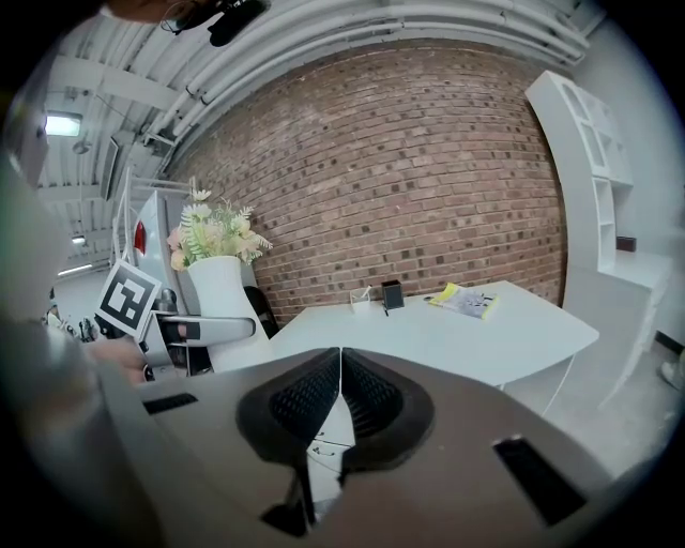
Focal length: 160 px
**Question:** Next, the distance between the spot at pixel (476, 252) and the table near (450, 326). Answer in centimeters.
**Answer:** 50.8 cm.

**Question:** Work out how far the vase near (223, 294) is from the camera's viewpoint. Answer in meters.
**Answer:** 0.178 m.

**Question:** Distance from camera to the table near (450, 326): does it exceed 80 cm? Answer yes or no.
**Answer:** No.

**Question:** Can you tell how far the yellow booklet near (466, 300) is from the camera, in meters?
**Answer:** 0.594 m.

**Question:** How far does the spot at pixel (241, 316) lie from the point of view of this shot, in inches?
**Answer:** 7.3 in.

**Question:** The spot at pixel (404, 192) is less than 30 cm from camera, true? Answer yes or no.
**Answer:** No.

